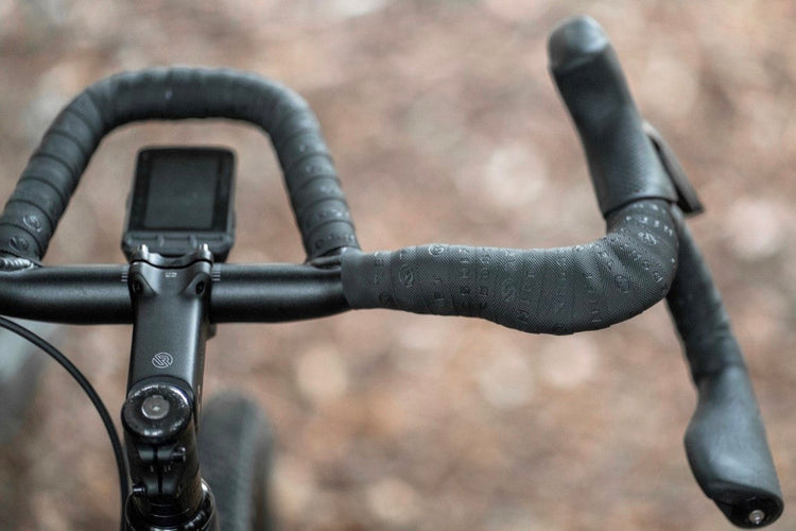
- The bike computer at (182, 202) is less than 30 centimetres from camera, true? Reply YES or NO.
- NO
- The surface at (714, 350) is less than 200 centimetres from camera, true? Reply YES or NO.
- YES
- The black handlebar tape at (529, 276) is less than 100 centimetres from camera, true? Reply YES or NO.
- YES
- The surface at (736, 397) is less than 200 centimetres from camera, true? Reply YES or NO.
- YES
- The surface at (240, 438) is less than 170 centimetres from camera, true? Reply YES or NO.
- YES
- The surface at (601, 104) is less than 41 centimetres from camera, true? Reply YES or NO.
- NO
